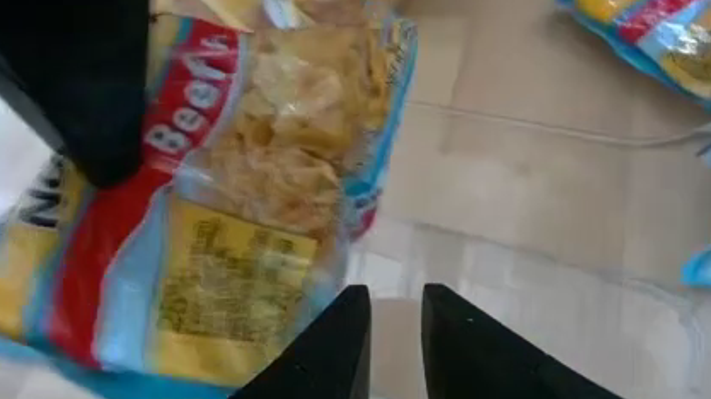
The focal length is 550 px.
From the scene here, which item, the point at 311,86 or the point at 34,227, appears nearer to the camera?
the point at 34,227

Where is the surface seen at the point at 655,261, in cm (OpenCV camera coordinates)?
(13.5, 2.8, 25.0)

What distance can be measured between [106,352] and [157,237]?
0.026m

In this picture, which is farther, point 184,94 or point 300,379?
point 184,94

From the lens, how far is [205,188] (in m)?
0.125

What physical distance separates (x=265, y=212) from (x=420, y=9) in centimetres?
27.6

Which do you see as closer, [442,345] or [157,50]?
[442,345]

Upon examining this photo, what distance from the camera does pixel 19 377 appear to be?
0.940ft

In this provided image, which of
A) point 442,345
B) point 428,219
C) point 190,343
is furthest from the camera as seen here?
point 428,219

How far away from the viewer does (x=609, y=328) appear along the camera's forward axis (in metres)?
0.240

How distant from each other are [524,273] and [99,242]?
19.7 centimetres

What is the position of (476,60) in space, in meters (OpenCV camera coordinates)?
(0.072, -0.082, 0.330)

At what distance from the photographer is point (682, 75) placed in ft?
0.882

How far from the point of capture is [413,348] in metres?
0.252

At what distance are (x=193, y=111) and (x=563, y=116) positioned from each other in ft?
0.738

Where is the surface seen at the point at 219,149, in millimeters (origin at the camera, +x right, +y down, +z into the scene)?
(-32, -12, 130)

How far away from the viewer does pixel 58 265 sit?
11.5 centimetres

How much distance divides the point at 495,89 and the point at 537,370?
0.267 m

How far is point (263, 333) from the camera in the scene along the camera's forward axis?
0.114 metres

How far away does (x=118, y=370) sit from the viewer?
0.373 ft

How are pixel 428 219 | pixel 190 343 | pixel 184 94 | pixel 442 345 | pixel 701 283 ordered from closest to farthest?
pixel 442 345
pixel 190 343
pixel 184 94
pixel 701 283
pixel 428 219

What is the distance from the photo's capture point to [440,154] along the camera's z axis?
0.303 meters

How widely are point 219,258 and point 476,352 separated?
0.064m
